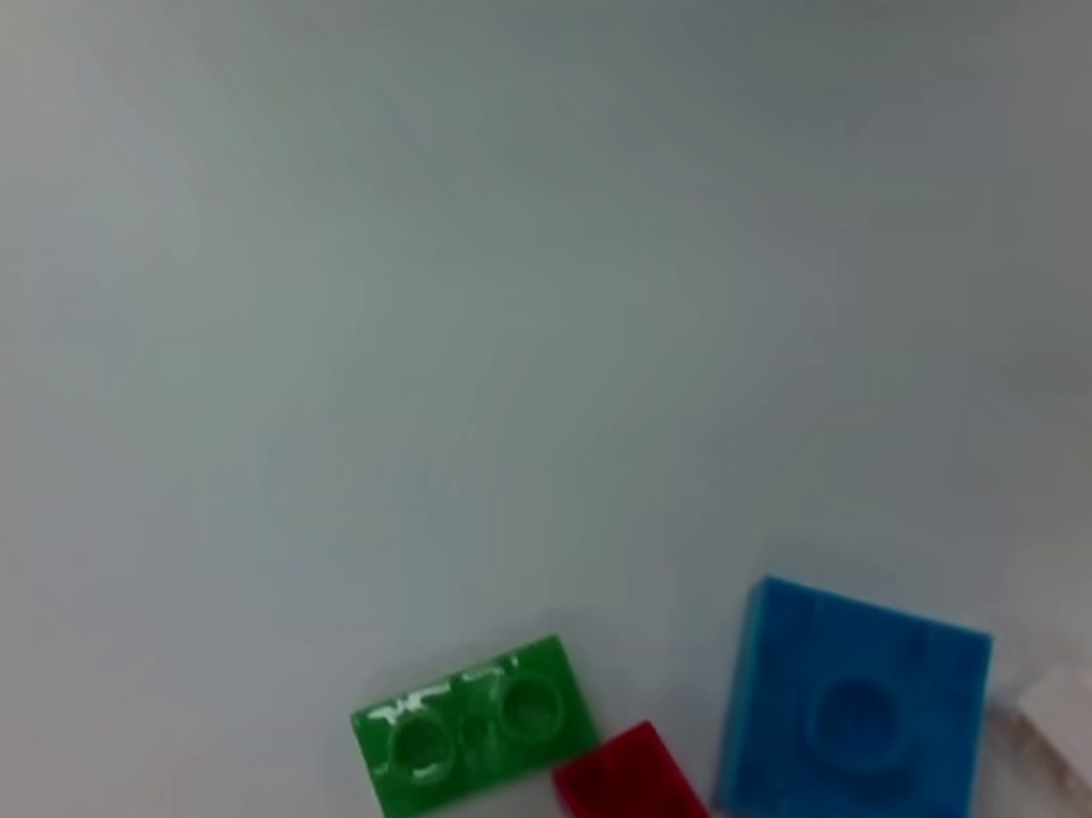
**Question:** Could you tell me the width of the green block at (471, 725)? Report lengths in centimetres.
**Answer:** 1.5

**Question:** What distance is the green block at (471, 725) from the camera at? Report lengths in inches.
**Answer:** 7.4

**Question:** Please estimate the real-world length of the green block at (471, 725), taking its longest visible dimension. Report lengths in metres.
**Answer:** 0.031

